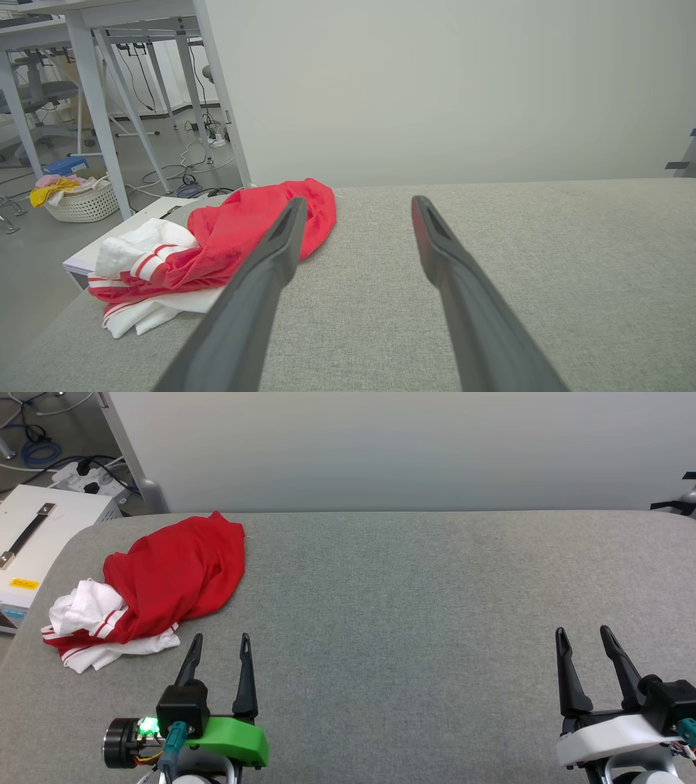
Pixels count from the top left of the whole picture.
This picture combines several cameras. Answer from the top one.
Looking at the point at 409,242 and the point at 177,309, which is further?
the point at 409,242

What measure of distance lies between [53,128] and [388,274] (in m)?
2.95

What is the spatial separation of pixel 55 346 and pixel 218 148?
178.7cm

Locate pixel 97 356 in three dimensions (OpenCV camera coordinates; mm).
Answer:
(-233, 158, 233)

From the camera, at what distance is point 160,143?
78.19 inches

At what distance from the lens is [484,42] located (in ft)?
1.80

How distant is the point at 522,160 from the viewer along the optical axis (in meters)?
0.68

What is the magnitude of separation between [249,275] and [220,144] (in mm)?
2042

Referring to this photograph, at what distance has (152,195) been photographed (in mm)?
1267

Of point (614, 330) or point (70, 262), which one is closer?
point (614, 330)

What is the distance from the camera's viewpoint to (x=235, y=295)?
0.06m

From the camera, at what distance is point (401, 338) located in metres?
0.23

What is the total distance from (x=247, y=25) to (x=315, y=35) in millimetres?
150

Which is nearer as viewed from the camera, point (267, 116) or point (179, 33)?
point (267, 116)

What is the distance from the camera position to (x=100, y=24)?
0.72 m

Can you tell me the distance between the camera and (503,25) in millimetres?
531

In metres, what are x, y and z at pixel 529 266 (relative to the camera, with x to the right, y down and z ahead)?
(0.198, 0.085, 0.284)
